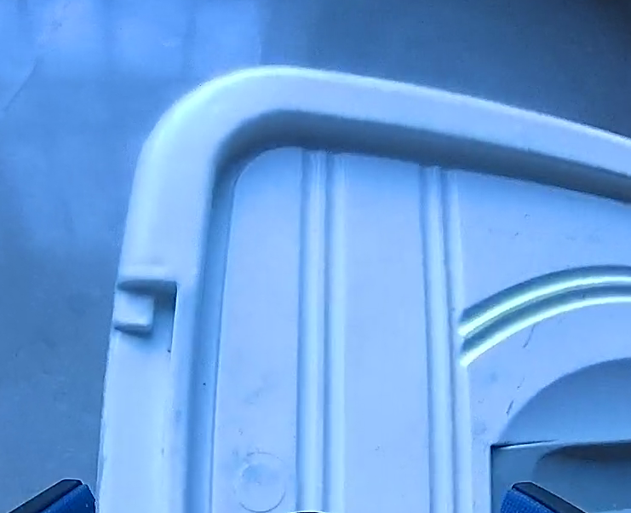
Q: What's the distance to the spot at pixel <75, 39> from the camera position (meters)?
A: around 0.395 m
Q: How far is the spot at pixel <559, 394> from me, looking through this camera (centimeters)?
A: around 17.4 cm
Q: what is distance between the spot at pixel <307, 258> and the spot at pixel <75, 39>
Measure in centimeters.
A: around 31.1 cm
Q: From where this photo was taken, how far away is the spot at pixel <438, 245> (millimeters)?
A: around 183 mm
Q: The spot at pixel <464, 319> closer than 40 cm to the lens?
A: yes
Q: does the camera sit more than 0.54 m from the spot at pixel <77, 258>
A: no
